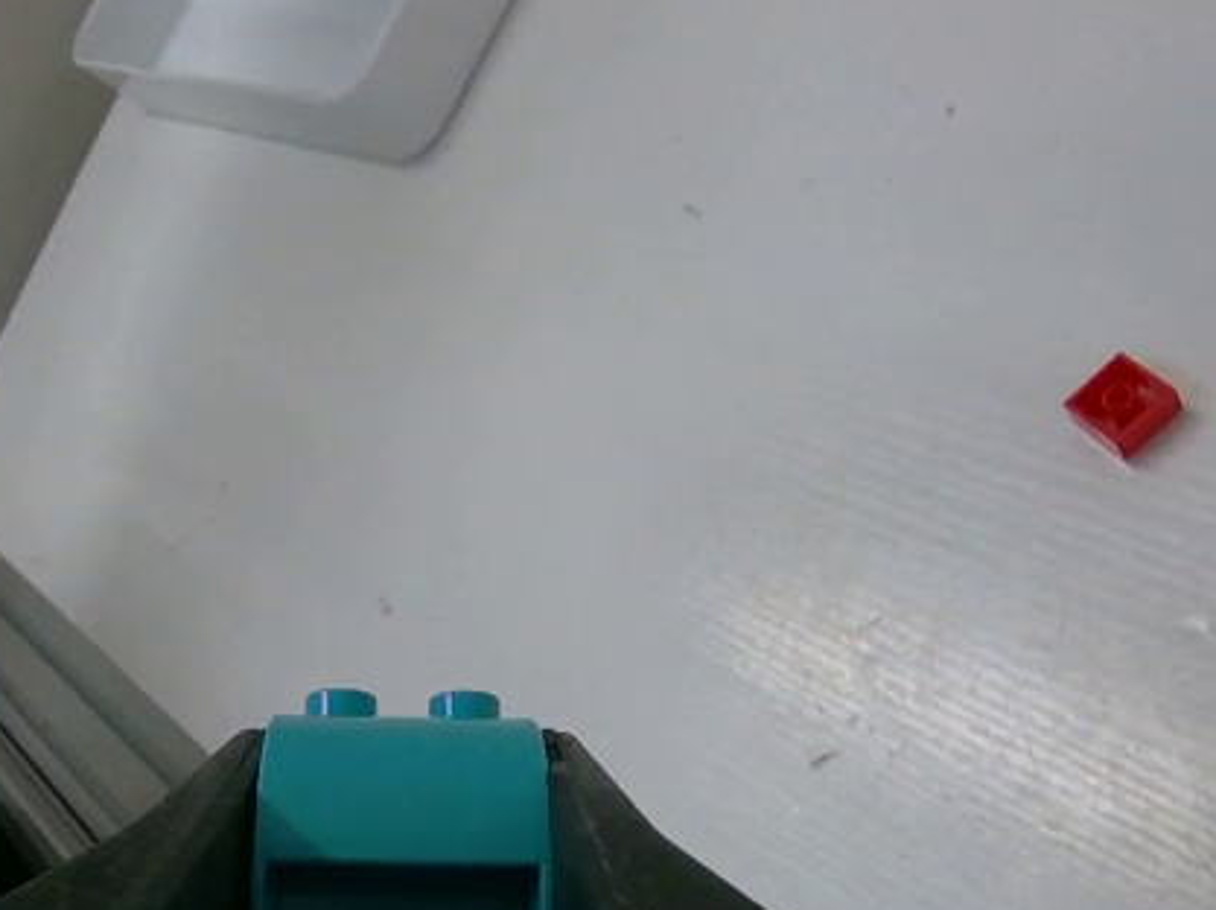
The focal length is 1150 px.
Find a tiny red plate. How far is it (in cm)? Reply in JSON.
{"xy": [1127, 403], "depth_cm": 24.7}
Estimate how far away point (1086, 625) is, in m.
0.25
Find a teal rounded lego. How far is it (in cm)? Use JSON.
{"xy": [400, 870], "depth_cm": 12.0}
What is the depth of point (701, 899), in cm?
9.0
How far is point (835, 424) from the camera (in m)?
0.30
